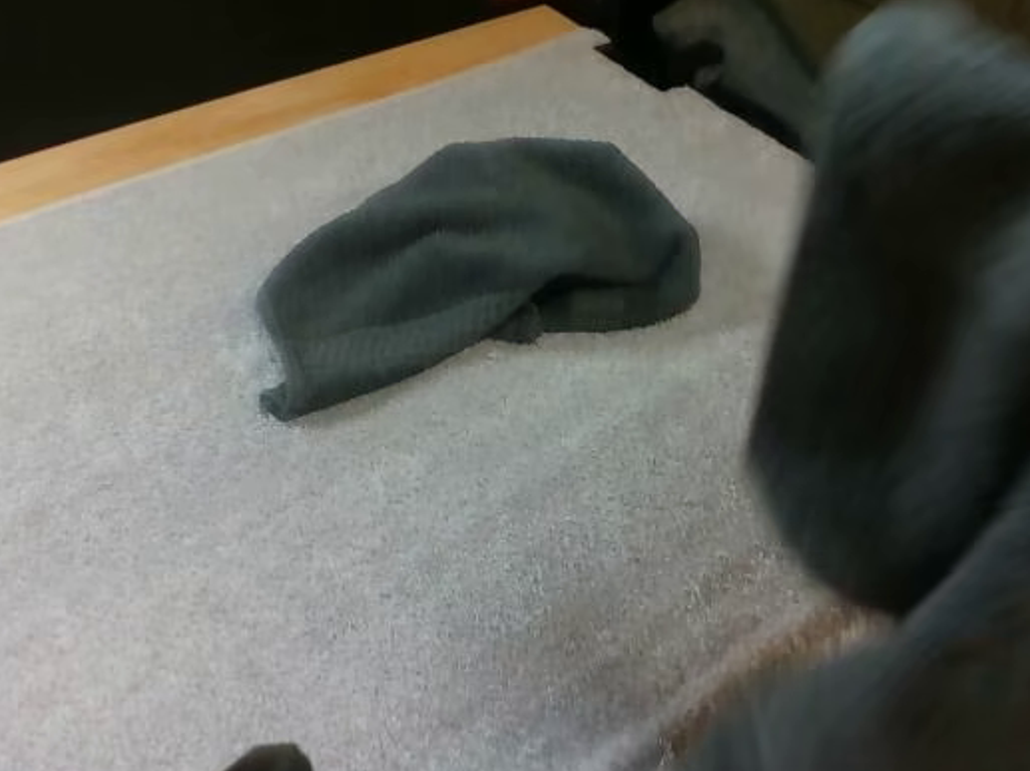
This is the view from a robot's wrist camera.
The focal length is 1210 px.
What's the span of the dark grey-green terry towel along its longest direction? Use a full sentence.
End to end, the dark grey-green terry towel spans about 204mm.
